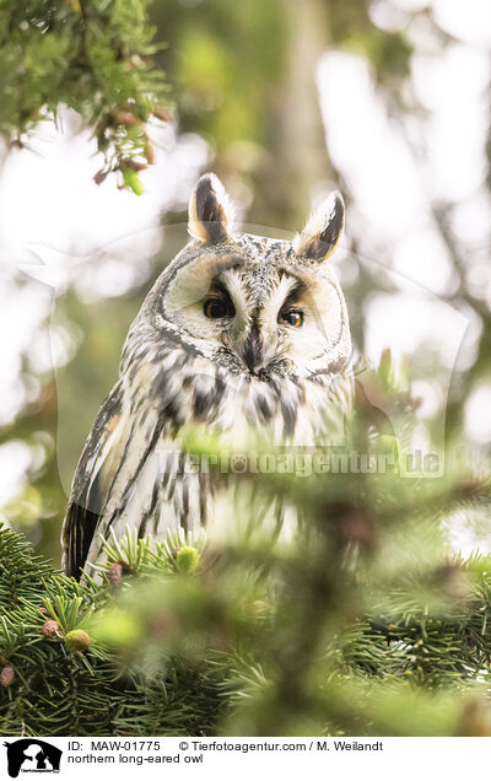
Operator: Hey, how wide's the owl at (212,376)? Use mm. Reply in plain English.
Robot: A grasp on the owl at (212,376) requires a jaw opening of about 106 millimeters.
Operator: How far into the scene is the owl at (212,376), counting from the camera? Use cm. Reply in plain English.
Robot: The owl at (212,376) sits 52.9 centimeters from the camera.
